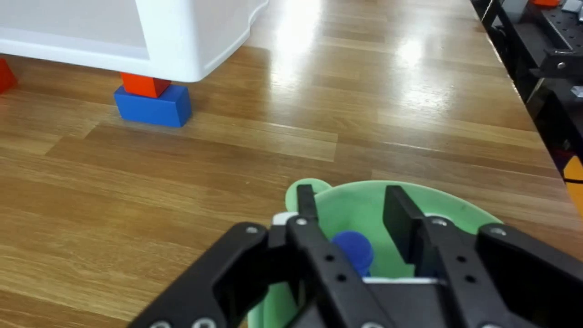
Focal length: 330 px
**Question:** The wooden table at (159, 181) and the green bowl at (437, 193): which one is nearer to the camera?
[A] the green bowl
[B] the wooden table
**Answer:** A

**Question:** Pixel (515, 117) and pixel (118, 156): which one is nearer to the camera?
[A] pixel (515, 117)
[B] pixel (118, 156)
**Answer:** B

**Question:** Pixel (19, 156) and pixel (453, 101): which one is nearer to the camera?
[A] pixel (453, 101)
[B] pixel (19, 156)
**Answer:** B

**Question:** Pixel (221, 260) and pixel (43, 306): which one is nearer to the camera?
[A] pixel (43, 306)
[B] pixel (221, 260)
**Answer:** B

